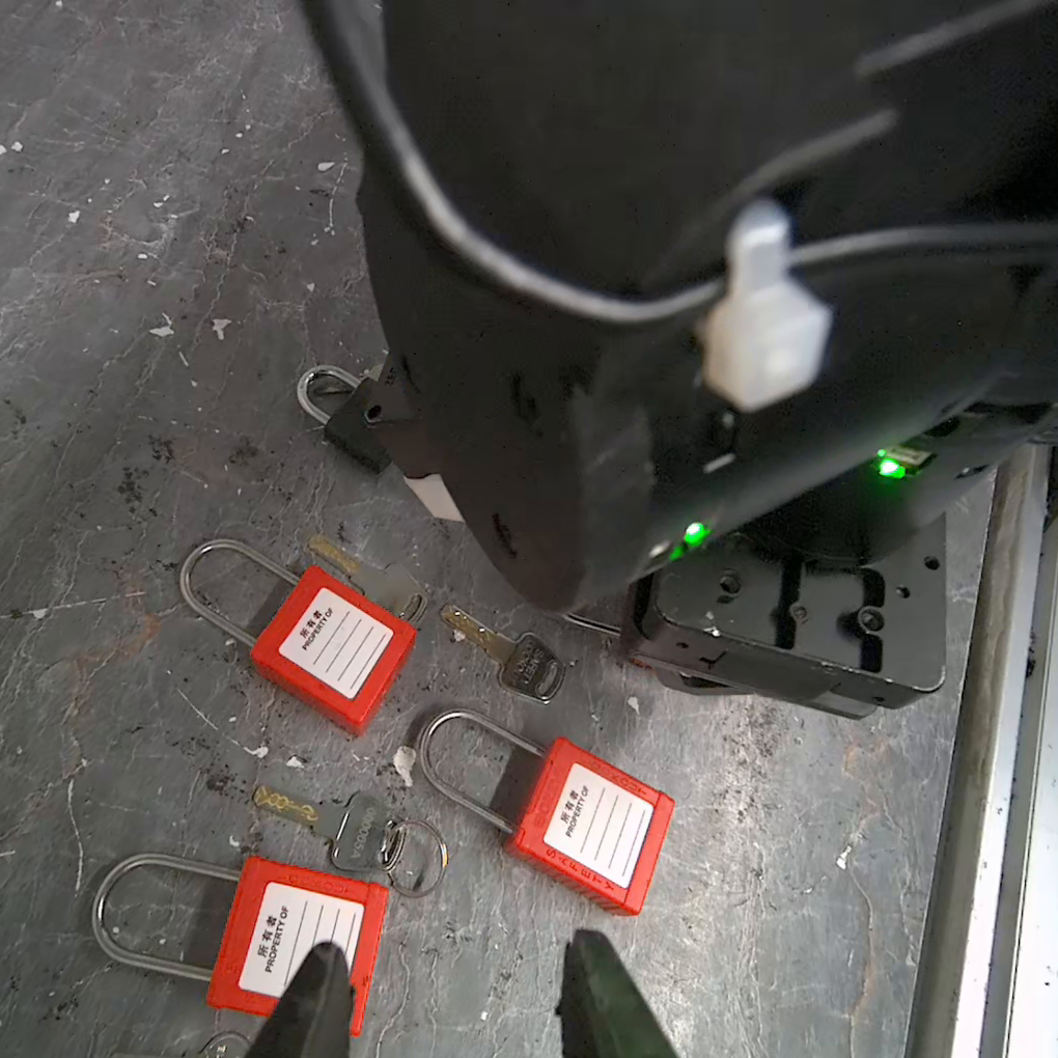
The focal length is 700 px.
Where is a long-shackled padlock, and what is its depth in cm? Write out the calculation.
Position in the image: (587, 832)
Opposite edges: (421, 732), (656, 862)
Size in the image = √((656 − 421)² + (862 − 732)²) = 269 px
Physical size ≈ 9.0 cm
Depth = focal length × physical size ÷ size in the image = 700 × 9.0 ÷ 269 = 23.4 cm
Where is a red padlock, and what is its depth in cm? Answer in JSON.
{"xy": [297, 905], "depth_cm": 20.9}
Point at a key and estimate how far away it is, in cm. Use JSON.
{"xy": [532, 667], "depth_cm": 26.9}
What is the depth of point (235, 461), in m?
0.287
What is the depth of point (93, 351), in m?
0.298
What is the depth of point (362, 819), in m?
0.238
